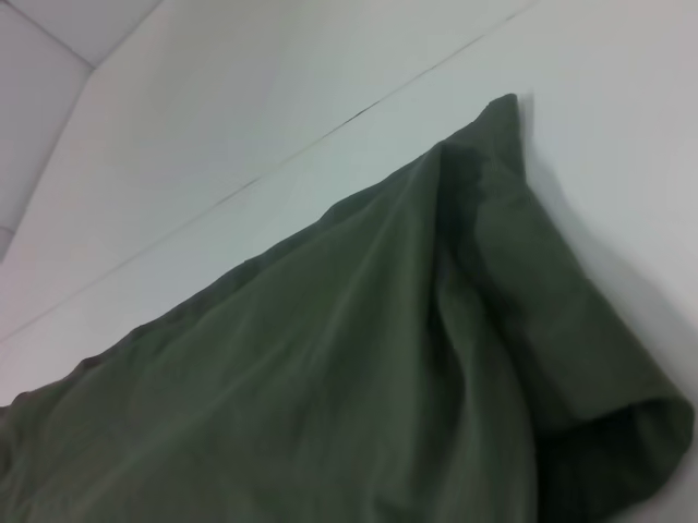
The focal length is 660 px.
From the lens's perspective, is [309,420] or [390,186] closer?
[309,420]

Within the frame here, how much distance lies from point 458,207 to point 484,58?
113mm

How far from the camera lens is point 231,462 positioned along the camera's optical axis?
34.1 centimetres

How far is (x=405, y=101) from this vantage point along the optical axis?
1.346 ft

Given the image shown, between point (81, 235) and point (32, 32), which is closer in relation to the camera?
point (81, 235)

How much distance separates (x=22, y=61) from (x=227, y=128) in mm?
694

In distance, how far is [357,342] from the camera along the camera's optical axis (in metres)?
0.322

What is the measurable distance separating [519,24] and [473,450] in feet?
0.797

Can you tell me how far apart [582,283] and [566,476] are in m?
0.069

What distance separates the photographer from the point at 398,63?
0.441m

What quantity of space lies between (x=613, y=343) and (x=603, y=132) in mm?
104

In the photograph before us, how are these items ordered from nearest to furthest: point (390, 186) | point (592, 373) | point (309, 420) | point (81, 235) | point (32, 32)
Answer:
point (592, 373) < point (309, 420) < point (390, 186) < point (81, 235) < point (32, 32)

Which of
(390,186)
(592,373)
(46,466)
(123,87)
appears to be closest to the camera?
(592,373)

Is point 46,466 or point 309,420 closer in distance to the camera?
point 309,420

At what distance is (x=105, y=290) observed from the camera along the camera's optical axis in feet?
2.021

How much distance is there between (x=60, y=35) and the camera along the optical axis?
1145 mm

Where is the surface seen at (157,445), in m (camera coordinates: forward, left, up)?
(0.399, 0.118, -0.108)

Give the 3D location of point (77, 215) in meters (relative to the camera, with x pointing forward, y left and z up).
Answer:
(0.815, 0.339, 0.061)

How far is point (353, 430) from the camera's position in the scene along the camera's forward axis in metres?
0.286

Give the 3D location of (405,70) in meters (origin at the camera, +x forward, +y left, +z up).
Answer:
(0.430, -0.032, 0.127)

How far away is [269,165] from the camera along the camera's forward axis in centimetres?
50.1

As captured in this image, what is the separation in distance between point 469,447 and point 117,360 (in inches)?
13.54

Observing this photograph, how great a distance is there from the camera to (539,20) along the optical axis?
0.357 meters
